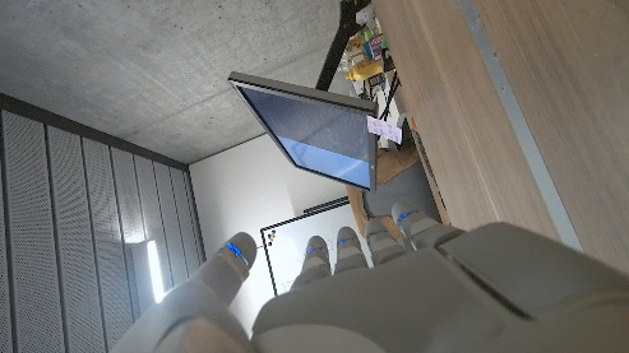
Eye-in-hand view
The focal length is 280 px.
**Could you work out the distance between pixel x=368, y=110 and pixel x=78, y=177 (feet)? No need to be exact.**
5 ft.

**Please tell me the depth of pixel x=78, y=177 as seen from the camera. (in feet) No need to be exact.**
5 ft.

**whether pixel x=368, y=110 is farther from the viewer than pixel x=120, y=255
(Y/N)**
N.

**What's the z-distance of pixel x=245, y=84 from the camera (feet)? No need to be exact.**
2 ft.

**Estimate the camera's range to pixel x=75, y=199. (in feet) No need to be exact.**
5 ft.

**Okay, pixel x=352, y=139 versus pixel x=58, y=88: which one's closer to the camera?**
Pixel x=352, y=139.

**How far does pixel x=75, y=199 sit from pixel x=352, y=139 (feet)? No need to be exact.**
5 ft.

